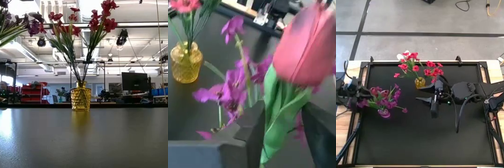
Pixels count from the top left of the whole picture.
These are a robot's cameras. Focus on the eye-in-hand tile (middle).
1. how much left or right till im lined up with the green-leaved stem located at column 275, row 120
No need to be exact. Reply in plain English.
Roughly 6 millimeters to the left.
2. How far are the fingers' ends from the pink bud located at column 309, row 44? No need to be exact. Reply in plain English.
About 47 millimeters.
